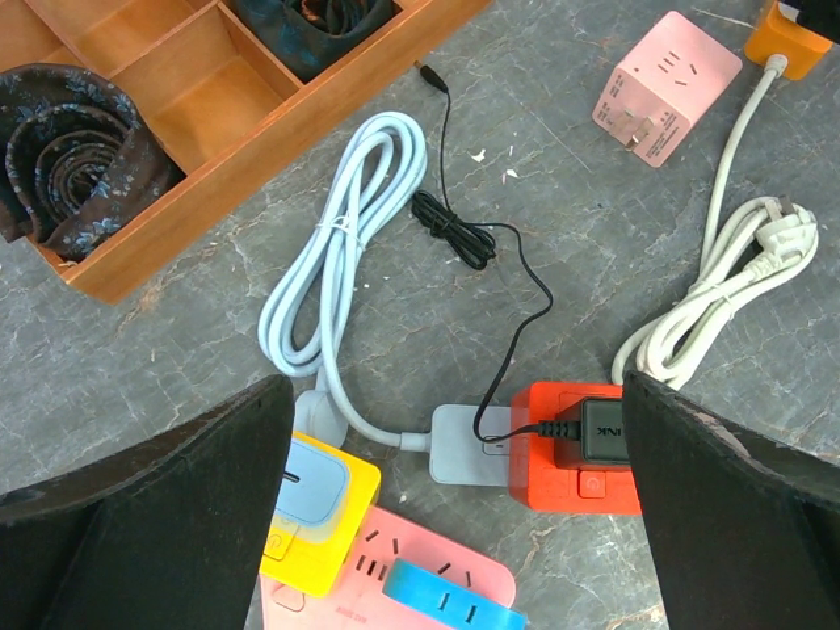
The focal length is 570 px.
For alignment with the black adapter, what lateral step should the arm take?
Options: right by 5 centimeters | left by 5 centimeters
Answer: right by 5 centimeters
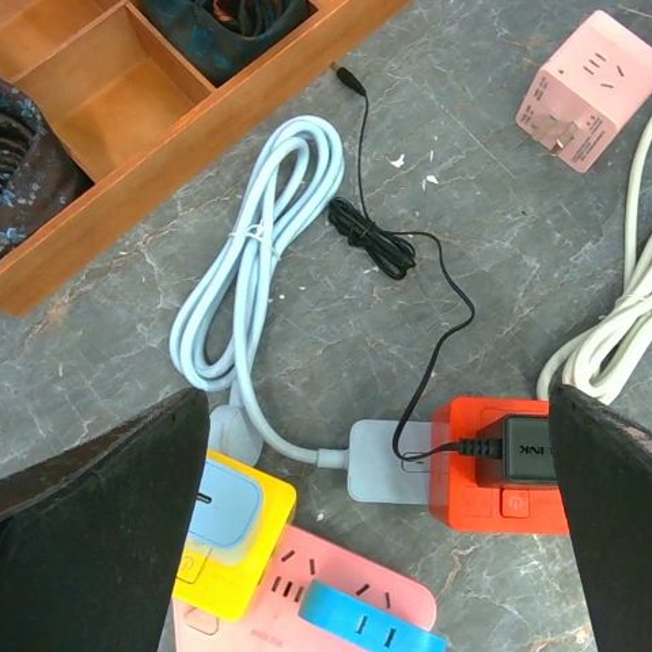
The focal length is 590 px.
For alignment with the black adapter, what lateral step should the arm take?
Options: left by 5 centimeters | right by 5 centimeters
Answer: right by 5 centimeters
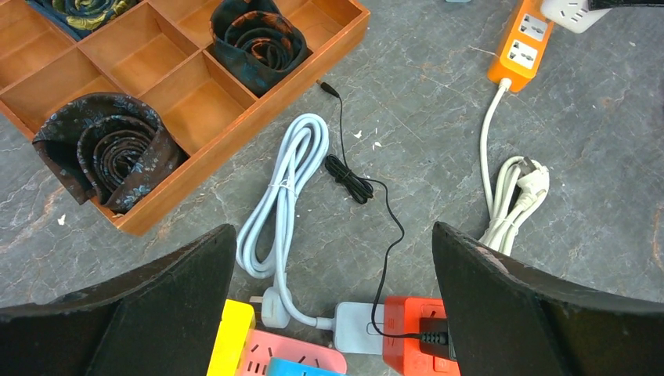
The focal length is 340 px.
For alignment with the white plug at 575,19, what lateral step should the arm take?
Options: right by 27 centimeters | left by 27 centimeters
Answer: right by 27 centimeters
